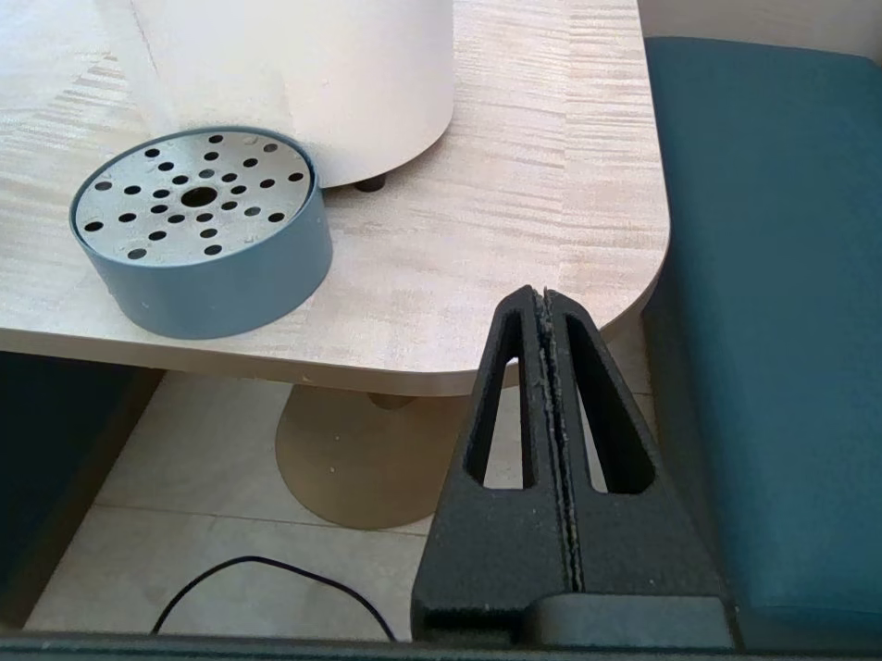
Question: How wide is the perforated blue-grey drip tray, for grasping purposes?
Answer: 4 in

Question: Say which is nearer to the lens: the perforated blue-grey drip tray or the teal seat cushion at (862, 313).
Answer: the perforated blue-grey drip tray

